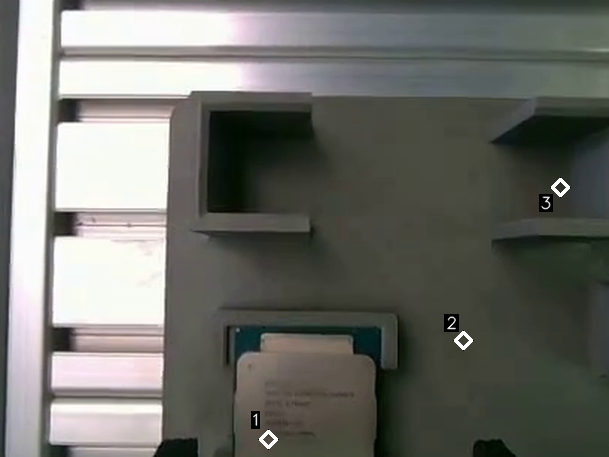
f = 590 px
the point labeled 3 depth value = 7.8 in
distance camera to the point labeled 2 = 7.7 in
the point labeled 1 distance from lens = 7.1 in
